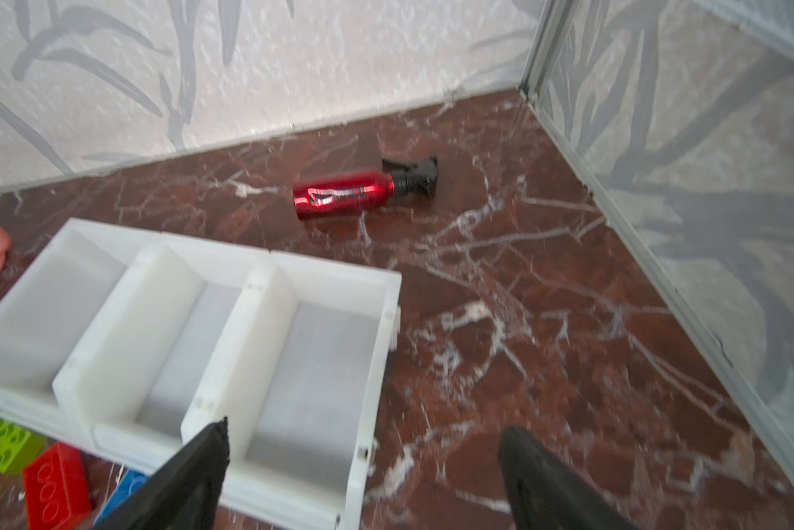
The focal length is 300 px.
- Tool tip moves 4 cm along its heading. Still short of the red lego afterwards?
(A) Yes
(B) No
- A
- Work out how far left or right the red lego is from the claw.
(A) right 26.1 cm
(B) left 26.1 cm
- B
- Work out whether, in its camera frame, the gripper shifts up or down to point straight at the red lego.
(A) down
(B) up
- A
